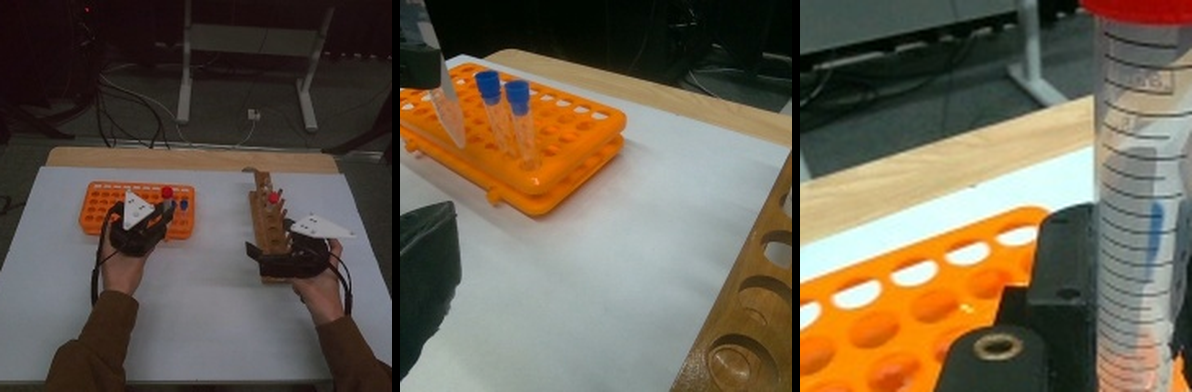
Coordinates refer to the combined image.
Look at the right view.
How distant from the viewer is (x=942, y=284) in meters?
0.229

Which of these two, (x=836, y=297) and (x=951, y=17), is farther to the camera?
(x=951, y=17)

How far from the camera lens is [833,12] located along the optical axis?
159.3 cm

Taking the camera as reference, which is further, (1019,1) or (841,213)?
(1019,1)

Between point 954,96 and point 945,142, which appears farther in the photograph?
point 954,96

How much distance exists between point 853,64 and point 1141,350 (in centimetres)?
217.3

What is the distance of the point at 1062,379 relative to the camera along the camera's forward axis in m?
0.076

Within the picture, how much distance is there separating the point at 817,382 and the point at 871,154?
1501mm

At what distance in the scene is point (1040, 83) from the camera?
73.39 inches

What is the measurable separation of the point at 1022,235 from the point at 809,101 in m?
1.788

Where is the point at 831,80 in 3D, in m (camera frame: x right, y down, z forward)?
(-0.525, -0.373, 2.058)

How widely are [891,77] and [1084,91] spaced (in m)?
0.645

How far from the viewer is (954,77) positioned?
6.640ft

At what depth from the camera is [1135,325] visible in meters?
0.086

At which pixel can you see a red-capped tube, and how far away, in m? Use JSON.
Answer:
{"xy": [1158, 181], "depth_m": 0.069}

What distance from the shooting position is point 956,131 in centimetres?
172.5

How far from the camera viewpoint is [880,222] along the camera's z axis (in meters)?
0.348

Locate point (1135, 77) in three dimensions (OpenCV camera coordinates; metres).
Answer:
(0.015, -0.013, 0.064)
